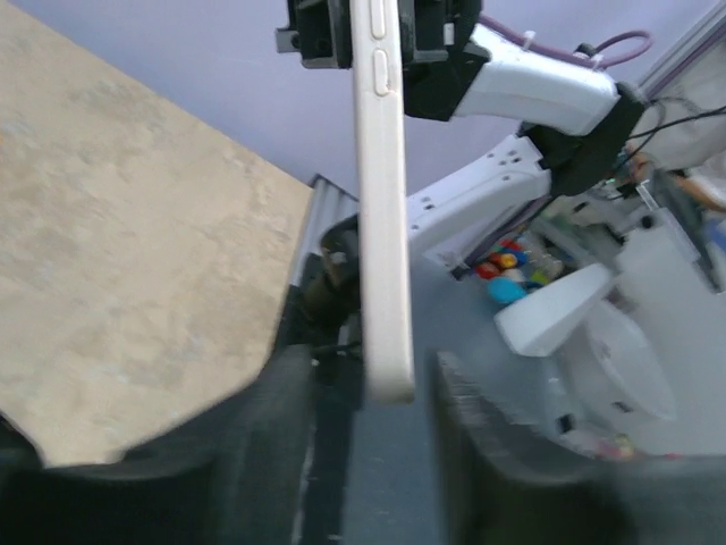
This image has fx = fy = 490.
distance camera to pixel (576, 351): 101 centimetres
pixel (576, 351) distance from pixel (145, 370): 86 centimetres
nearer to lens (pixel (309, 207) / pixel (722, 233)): Pixel (309, 207)
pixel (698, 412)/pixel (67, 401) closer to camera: Pixel (67, 401)
